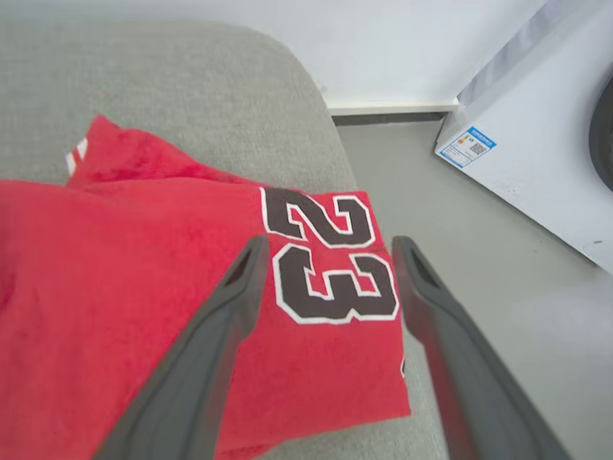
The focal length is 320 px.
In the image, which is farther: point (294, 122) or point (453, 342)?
point (294, 122)

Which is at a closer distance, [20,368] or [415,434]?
[20,368]

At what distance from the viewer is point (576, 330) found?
77.1 centimetres

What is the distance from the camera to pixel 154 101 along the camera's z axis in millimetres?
224

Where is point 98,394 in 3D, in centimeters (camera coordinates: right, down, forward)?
(-8.5, 6.8, 13.1)

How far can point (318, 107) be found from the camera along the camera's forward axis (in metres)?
0.281

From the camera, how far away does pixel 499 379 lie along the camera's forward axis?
0.193 ft

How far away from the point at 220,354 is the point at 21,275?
0.382ft

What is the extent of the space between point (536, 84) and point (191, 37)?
0.604m

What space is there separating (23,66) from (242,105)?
14.4 centimetres

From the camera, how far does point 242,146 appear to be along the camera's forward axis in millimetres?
233

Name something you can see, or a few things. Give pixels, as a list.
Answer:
- garment (112, 287)
- white washing machine (532, 173)
- grey floor (513, 320)

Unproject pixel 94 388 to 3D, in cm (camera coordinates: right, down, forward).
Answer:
(-8.7, 6.5, 13.1)

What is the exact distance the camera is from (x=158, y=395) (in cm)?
5.8

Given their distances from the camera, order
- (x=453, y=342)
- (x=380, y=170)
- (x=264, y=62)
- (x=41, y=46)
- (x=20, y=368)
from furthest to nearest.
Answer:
(x=380, y=170) > (x=264, y=62) > (x=41, y=46) > (x=20, y=368) > (x=453, y=342)

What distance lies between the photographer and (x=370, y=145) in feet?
2.419

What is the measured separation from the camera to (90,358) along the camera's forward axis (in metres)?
0.133

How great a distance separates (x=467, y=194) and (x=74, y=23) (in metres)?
0.826
